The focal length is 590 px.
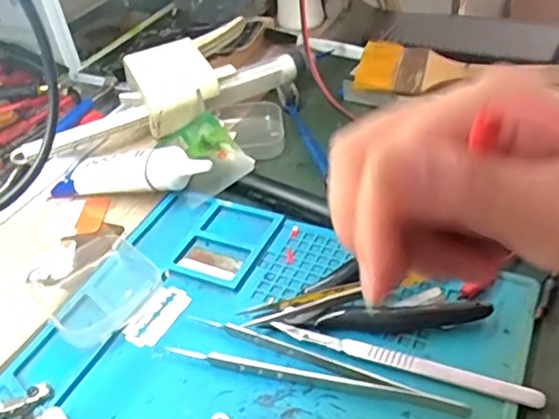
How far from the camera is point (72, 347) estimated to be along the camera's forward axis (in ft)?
1.040

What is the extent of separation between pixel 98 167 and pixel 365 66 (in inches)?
8.88

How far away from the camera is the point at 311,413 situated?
0.281 m

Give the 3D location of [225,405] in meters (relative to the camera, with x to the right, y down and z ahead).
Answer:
(-0.027, 0.097, 0.289)

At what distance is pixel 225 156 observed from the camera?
0.424 m

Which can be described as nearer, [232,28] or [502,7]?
[232,28]

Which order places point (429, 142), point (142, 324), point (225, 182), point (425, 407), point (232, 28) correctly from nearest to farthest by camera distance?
point (429, 142) → point (425, 407) → point (142, 324) → point (225, 182) → point (232, 28)

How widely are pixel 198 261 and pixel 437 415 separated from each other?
0.169 m

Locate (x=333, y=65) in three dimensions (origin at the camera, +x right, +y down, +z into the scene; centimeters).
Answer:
(5.2, -13.8, 56.4)

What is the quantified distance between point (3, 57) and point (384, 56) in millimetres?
353

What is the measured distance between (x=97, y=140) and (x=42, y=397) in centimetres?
22.6

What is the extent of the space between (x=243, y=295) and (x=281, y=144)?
14.9cm

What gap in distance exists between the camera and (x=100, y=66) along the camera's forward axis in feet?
1.946

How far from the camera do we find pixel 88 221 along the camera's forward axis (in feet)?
1.366

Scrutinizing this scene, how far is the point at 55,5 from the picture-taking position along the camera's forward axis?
20.68 inches

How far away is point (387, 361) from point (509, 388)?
0.057 metres

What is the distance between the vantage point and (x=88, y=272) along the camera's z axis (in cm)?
36.9

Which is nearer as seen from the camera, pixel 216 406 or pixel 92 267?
pixel 216 406

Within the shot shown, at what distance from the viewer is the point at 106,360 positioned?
315mm

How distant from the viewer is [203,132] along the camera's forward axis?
44.8 cm

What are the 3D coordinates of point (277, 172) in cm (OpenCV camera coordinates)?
(-0.2, -2.8, 44.3)

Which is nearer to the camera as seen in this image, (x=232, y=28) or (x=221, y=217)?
(x=221, y=217)

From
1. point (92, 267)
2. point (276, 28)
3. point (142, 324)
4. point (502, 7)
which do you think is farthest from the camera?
point (502, 7)
